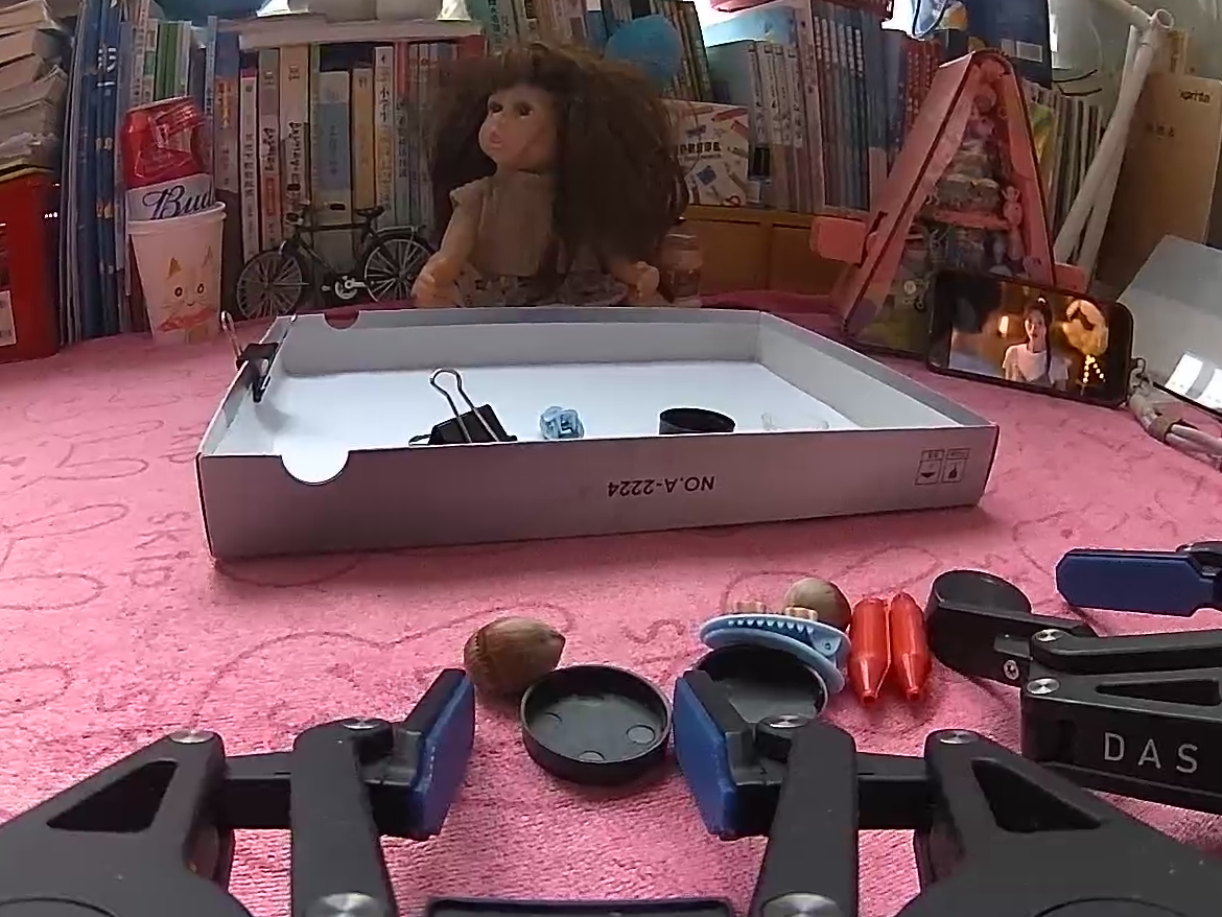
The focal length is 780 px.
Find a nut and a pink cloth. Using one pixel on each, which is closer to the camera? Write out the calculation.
Nut: pixel (512, 653), depth ≈ 17.6 cm
Pink cloth: pixel (9, 592), depth ≈ 20.2 cm
Compare the depths: 17.6 < 20.2
Answer: nut
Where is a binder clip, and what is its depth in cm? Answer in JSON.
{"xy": [462, 420], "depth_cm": 30.9}
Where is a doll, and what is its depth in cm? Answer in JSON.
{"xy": [553, 177], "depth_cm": 53.4}
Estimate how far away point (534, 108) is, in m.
0.508
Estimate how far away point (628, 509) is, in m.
0.256
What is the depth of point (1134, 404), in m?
0.453
